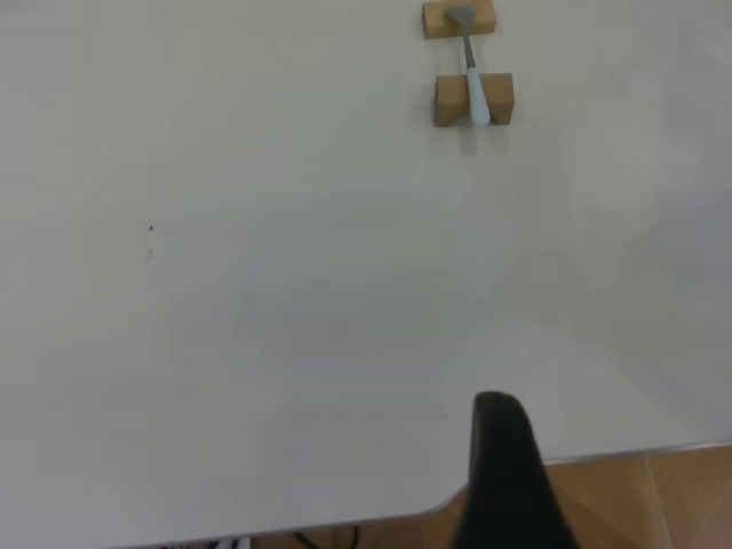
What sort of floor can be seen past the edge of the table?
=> It is a brown floor that looks like wood.
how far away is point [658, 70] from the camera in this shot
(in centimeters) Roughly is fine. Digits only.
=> 60
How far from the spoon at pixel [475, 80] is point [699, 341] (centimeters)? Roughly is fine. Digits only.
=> 25
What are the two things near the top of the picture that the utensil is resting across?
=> Two brown blocks
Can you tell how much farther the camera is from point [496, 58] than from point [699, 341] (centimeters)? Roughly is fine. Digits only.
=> 12
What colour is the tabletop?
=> The tabletop is a whitish grey.
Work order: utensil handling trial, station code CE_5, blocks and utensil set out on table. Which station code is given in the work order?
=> CE_5
